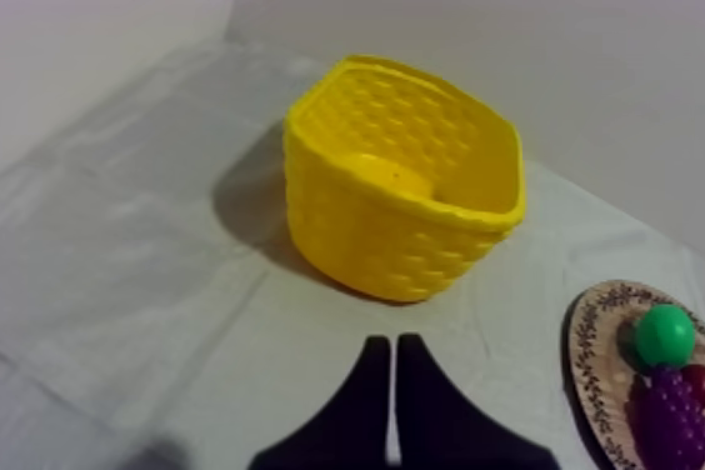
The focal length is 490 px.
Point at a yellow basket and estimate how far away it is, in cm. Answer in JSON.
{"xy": [371, 223], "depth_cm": 34.4}
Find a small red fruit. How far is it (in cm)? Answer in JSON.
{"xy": [695, 373], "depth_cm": 39.0}
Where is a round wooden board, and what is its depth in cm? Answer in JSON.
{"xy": [616, 300], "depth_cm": 48.2}
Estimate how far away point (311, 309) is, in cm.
36.7
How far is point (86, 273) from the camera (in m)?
0.323
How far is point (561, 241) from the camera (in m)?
0.543
